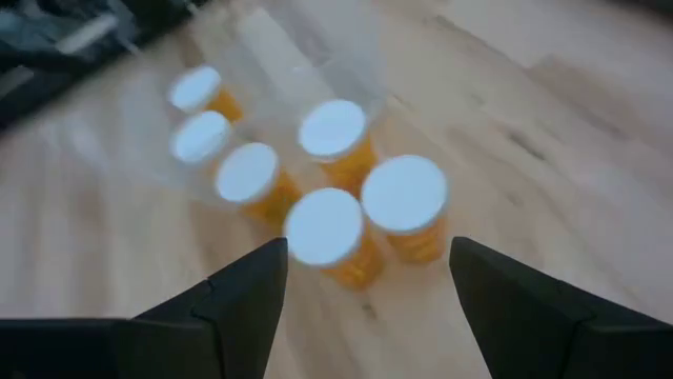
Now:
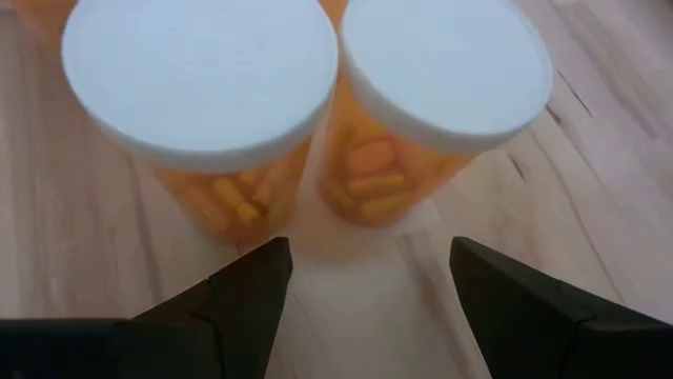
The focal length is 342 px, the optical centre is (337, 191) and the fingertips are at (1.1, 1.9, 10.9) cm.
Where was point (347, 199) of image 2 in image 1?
[406, 255]
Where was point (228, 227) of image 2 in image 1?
[354, 283]
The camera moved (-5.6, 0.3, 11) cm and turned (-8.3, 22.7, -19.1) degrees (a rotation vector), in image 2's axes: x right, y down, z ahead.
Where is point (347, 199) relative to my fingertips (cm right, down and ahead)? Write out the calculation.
In image 1: (406, 255)
Lens distortion: small
Corrected for the turn = (406, 255) rotated by (8.3, -22.7, 19.1) degrees = (254, 202)
Disparity in x = 254 - 347 = -93 px
Pixels from centre = 254 - 337 = -83 px
Depth = (focal length * move right - pixels from centre * move ahead) / disparity = (342 * (-5.6) - (-83) * 11) / (-93) = (-1915.2 - (-913)) / (-93) = -1002.2 / (-93) = 10.8 cm
Right of the camera = (x - centre x) * depth / focal length = (347 - 337) * 10.8 / 342 = 0.3 cm
Down from the camera = (y - centre y) * depth / focal length = (199 - 191) * 10.8 / 342 = 0.3 cm
Offset = (right, down, depth) - fingertips = (0.3, 0.3, 10.8) - (1.1, 1.9, 10.9) = (-0.8, -1.6, -0.1) cm
Between the fingers? maybe
